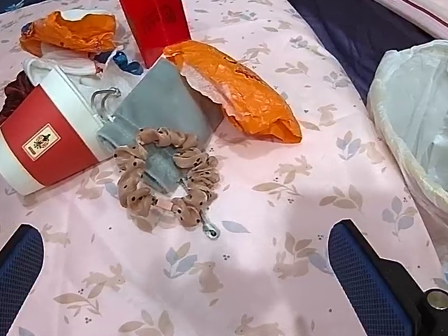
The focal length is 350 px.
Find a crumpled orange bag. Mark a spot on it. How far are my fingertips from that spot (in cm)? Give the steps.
Where the fingertips would meet: pixel (187, 221), depth ≈ 13.1 cm
Crumpled orange bag: pixel (238, 99), depth ≈ 26.8 cm
Ahead = object depth − fingertip depth = 26.8 − 13.1 = 13.7 cm
Right of the fingertips ≈ 3.9 cm
Down from the fingertips ≈ -5.8 cm
Straight-line distance = √(ahead² + right² + down²) = √(13.7² + 3.9² + (-5.8)²) = 15.4 cm
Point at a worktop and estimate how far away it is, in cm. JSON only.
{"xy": [129, 316], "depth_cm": 20.2}
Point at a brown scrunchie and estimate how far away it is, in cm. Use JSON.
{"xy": [166, 180], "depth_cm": 25.9}
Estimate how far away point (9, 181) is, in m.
0.242
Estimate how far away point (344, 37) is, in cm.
73.7
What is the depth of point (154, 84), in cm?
29.1
